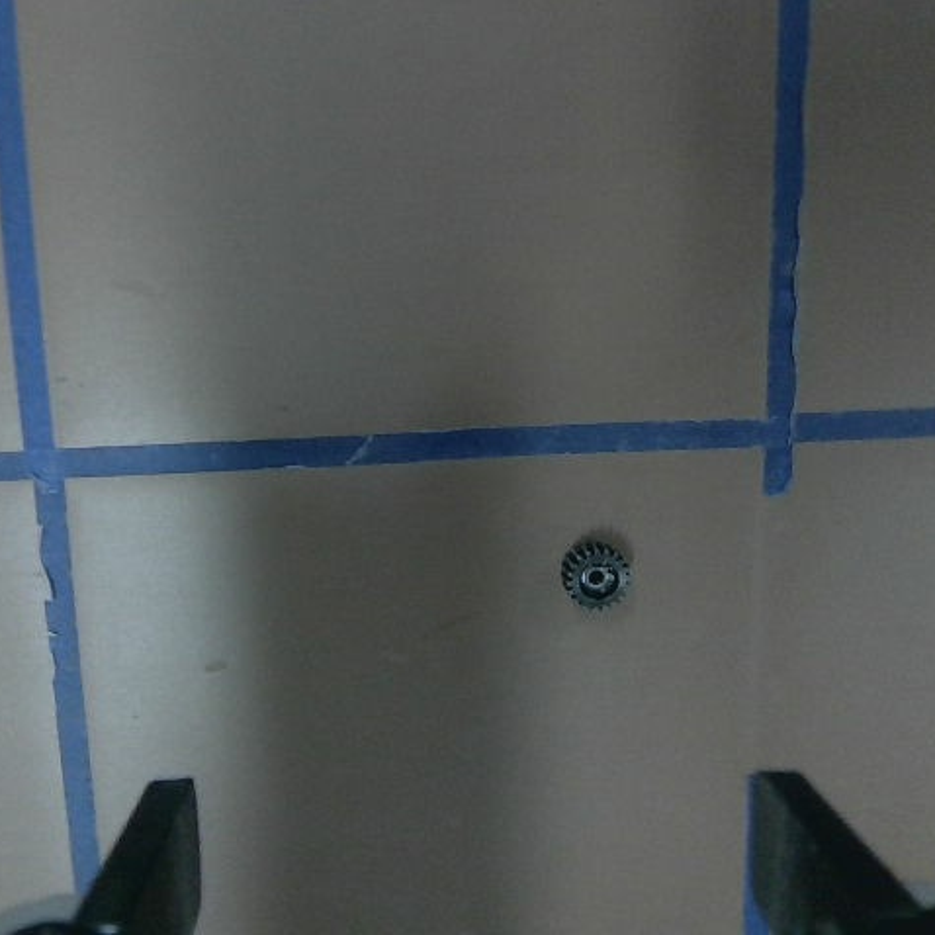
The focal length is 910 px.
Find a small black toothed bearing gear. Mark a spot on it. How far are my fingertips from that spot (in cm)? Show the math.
Where the fingertips would meet: pixel (468, 794), depth: about 16.0 cm
Small black toothed bearing gear: pixel (595, 568), depth: about 30.6 cm
Forward = object depth - fingertip depth = 30.6 - 16.0 = 14.6 cm
Right of the fingertips: about 5.4 cm
Down from the fingertips: about -2.4 cm
Distance = sqrt(forward^2 + right^2 + down^2) = sqrt(14.6^2 + 5.4^2 + (-2.4)^2) = 15.8 cm
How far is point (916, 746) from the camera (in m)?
0.324
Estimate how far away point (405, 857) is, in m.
0.327
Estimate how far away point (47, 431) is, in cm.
29.7
